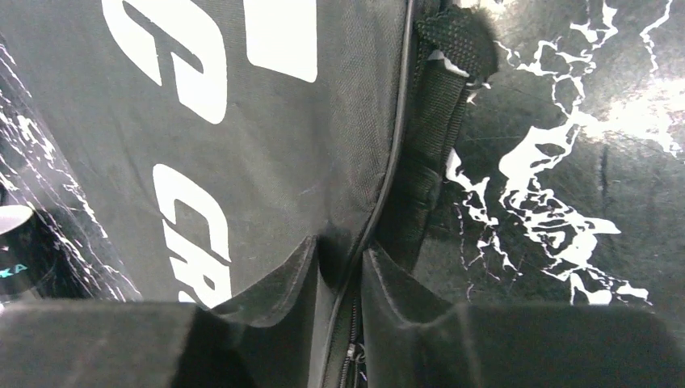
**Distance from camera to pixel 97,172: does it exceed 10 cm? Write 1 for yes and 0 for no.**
1

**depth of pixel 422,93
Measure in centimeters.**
approx. 11.8 cm

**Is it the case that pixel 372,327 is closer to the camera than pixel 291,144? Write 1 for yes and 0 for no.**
1

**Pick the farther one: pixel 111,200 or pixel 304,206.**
pixel 111,200

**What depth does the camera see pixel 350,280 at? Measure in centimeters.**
approx. 14.3 cm

